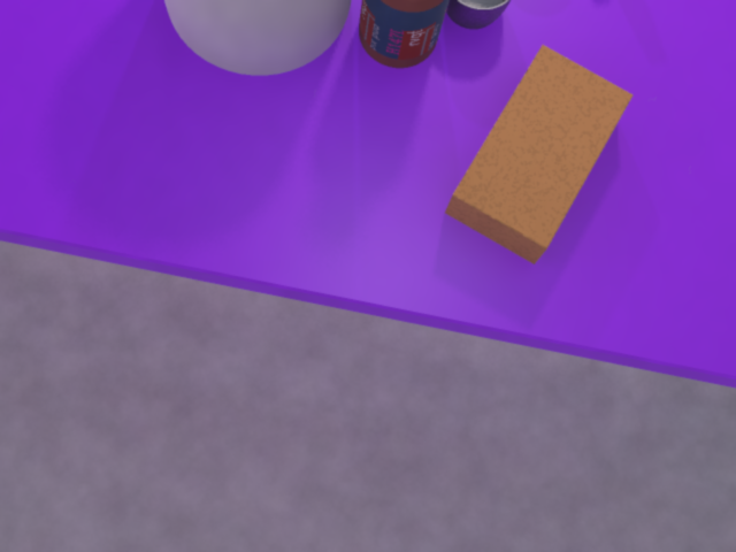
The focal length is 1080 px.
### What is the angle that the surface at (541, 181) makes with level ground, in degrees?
0°

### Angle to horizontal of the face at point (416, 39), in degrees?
90°

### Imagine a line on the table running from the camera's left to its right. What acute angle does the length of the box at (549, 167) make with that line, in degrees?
60°

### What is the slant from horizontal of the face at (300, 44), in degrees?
88°

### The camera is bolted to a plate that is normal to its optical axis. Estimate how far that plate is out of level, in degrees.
16°

